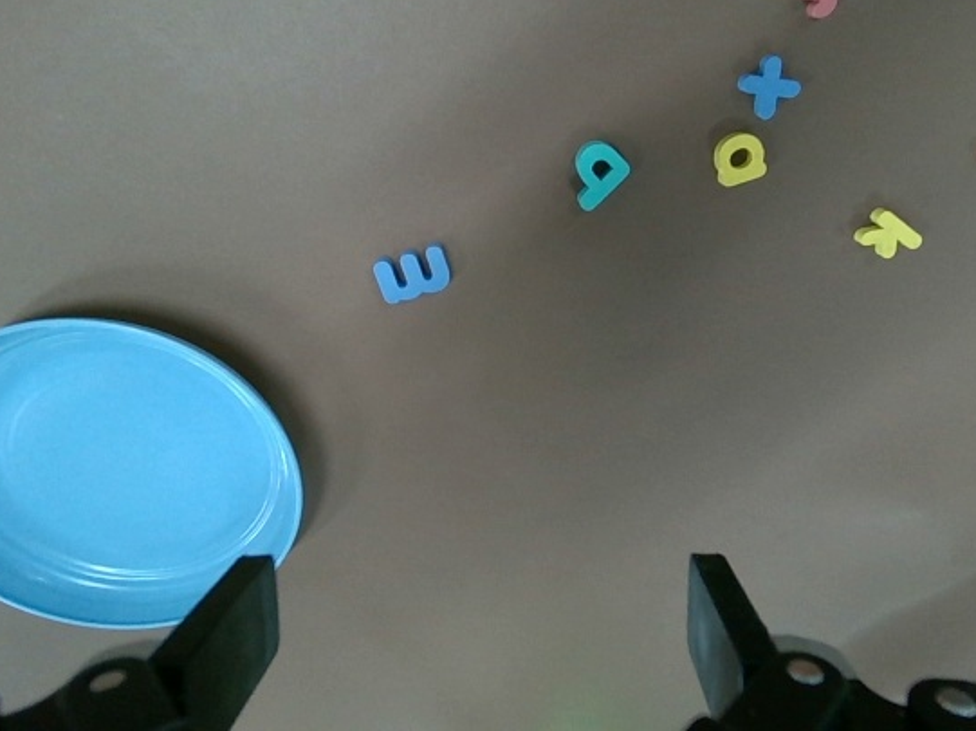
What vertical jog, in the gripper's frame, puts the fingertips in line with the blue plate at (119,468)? Move 47 millimeters down.
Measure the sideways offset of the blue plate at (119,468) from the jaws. I'd say 216 millimeters left.
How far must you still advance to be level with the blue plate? About 216 millimeters.
